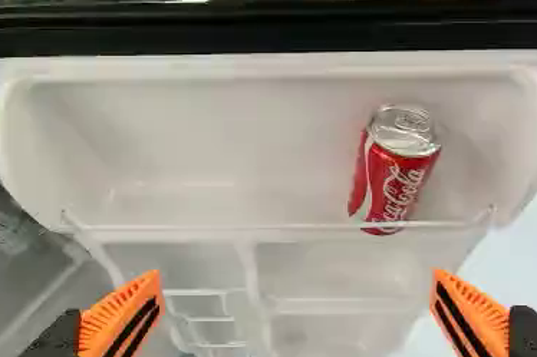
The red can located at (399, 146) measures 2.0 in across.
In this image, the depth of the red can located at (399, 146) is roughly 9.0 in.
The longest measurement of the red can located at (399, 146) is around 3.7 in.
